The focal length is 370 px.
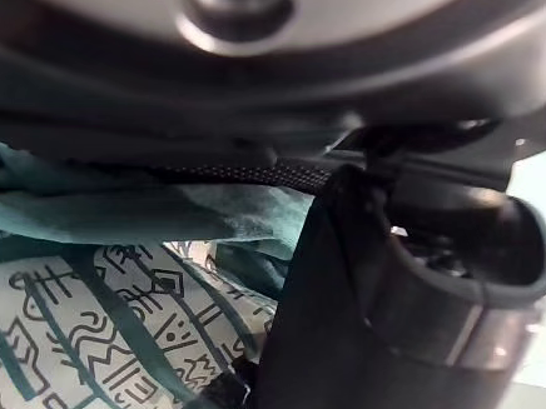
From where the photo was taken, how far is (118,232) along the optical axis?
8.1 cm

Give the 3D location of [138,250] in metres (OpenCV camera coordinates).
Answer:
(-0.032, 0.011, 0.085)

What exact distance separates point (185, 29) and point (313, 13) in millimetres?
15

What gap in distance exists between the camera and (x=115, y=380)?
0.075m

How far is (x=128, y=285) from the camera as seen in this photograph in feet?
0.268

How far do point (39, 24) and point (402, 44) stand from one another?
0.041 meters

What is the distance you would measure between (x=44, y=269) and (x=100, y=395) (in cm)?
3.1

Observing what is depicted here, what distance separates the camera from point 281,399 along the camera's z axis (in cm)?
6.5

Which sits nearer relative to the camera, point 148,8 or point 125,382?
point 148,8

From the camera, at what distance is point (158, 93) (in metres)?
0.049

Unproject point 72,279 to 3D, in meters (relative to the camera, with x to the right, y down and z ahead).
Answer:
(-0.046, 0.017, 0.080)

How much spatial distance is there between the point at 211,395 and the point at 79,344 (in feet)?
0.103

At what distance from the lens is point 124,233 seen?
82mm

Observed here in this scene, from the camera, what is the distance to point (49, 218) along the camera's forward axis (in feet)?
0.260

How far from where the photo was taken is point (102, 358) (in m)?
0.075

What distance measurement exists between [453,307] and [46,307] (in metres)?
0.079

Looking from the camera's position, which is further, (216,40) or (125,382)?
(125,382)

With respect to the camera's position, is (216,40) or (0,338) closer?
(216,40)

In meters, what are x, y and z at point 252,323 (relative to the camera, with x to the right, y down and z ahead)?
(-0.005, 0.027, 0.083)

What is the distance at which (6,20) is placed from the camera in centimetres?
4.4
